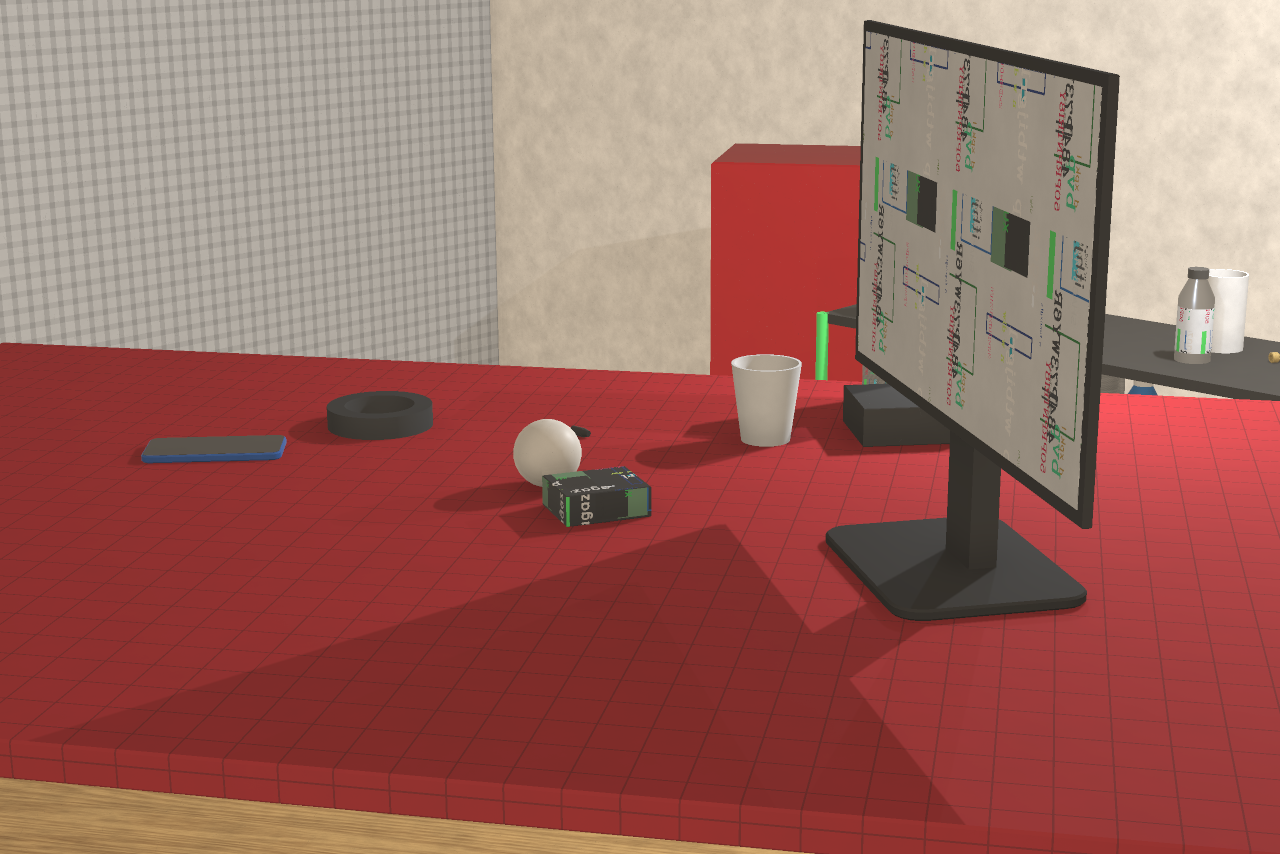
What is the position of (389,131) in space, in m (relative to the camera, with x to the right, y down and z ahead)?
(-0.706, -0.833, 5.517)

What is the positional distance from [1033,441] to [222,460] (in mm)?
898

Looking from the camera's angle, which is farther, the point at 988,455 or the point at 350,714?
the point at 988,455

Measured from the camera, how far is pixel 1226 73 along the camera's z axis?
4202 mm

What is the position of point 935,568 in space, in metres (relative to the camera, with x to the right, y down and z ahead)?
(0.251, 0.120, 1.663)

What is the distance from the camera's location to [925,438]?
2053 millimetres

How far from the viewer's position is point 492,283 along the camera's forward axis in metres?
5.918

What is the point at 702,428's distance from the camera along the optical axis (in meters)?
2.120

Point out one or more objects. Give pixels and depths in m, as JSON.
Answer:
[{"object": "box", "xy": [596, 496], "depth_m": 1.805}, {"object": "cup", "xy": [766, 397], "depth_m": 2.030}]

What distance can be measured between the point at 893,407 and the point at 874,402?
2.7 centimetres

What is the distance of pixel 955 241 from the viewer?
1.615 metres

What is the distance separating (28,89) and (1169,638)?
3.789 meters

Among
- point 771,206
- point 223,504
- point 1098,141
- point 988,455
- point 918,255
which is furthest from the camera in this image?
point 771,206

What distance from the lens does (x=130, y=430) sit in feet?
6.969

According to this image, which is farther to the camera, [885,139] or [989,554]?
[885,139]

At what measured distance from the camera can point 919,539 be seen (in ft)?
5.692

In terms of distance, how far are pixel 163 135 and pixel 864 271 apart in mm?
3486

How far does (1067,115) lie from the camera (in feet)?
4.547
